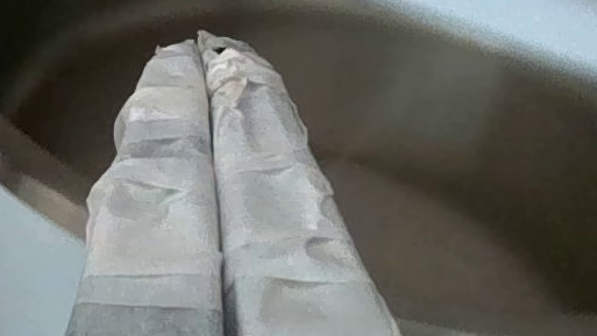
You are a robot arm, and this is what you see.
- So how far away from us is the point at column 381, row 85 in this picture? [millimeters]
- Around 392 mm
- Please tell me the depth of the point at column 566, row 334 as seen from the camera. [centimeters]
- Around 14.6 cm
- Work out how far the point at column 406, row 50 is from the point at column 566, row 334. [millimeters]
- Around 264 mm
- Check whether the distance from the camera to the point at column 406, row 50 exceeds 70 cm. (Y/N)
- N
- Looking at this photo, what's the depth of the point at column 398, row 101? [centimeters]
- Around 38.9 cm
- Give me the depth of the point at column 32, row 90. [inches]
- Around 12.9 in
